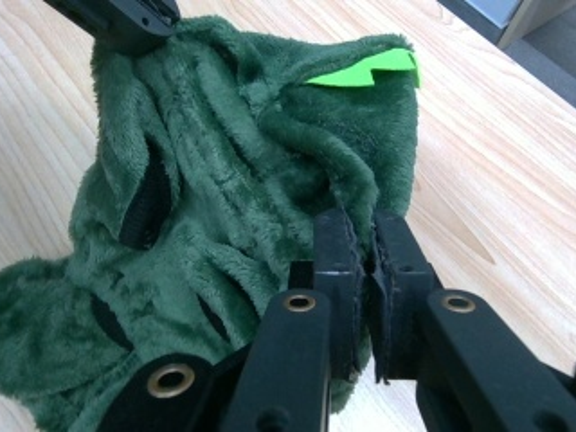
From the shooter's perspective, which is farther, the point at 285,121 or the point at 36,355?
the point at 36,355

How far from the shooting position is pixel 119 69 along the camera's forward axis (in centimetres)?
15.6

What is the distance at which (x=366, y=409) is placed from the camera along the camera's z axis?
209mm

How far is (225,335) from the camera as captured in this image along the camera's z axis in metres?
0.141

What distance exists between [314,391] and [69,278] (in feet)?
0.623

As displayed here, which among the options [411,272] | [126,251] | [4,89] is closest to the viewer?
[411,272]

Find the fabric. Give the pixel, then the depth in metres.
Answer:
[215,206], 0.146 metres

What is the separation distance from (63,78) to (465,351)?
339 mm

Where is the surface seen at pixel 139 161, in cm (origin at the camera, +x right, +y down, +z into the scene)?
(-5.7, -2.1, 15.7)

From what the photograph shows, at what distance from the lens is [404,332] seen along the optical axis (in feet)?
0.248

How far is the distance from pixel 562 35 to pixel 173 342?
5.623 feet

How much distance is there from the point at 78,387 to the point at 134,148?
0.117 metres

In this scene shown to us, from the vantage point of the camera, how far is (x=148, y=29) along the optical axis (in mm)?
143

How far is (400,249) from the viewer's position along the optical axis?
0.273 ft

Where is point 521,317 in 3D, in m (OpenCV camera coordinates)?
(0.150, 0.065, 0.238)

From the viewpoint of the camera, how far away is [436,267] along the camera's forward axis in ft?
0.823

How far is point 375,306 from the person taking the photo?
0.280ft

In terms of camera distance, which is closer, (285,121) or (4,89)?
(285,121)
